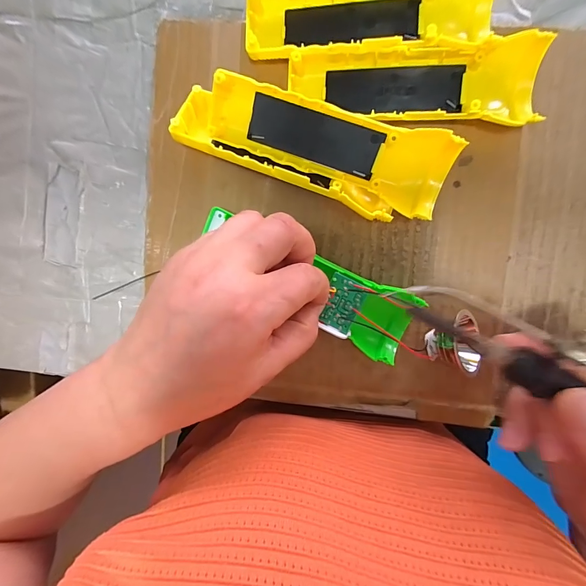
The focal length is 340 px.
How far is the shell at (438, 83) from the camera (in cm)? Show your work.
Opposite edges: (288, 76), (535, 76)
Real size: about 16.8 cm
Size in pixels = 535 - 288 = 247 px
Depth = focal length * real size / size in pixels = 340 * 16.8 / 247 = 23.1 cm
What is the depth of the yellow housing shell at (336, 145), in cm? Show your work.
Opposite edges: (177, 111), (443, 183)
Real size: about 18.8 cm
Size in pixels = sqrt((443 - 177)^2 + (183 - 111)^2) = 276 px
Depth = focal length * real size / size in pixels = 340 * 18.8 / 276 = 23.2 cm
